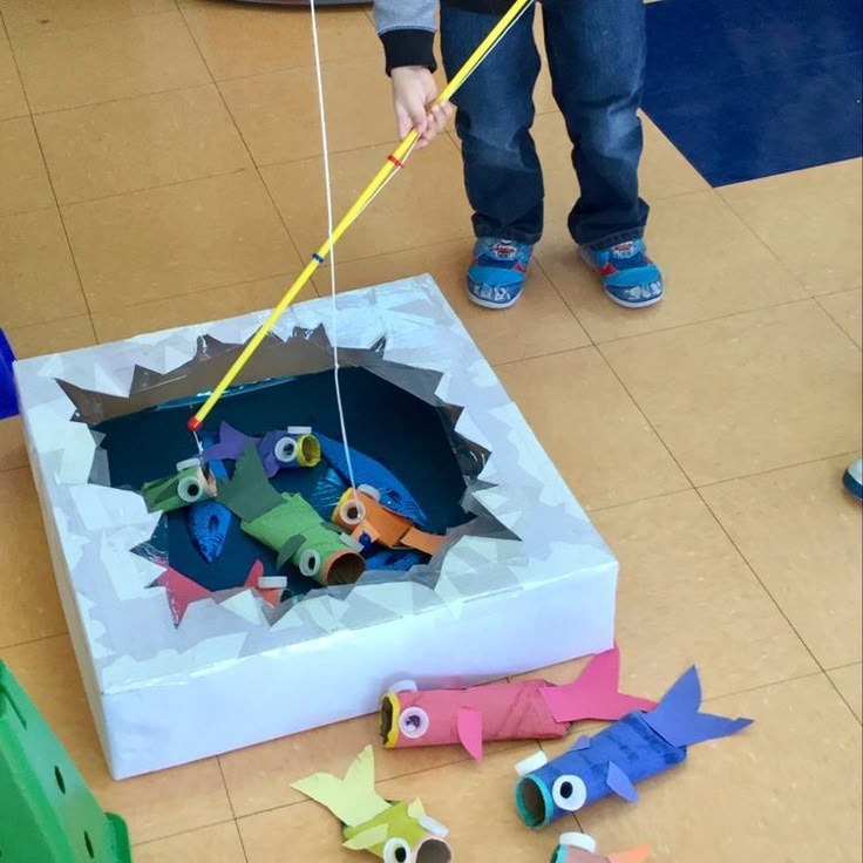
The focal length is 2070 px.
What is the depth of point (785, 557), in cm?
217.6
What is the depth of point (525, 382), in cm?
240.4
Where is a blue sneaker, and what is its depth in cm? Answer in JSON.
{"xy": [626, 273], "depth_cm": 250.4}
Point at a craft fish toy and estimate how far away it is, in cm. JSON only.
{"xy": [504, 708], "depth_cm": 200.2}
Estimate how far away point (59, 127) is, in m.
2.885
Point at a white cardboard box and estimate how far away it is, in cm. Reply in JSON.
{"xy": [325, 627], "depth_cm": 196.6}
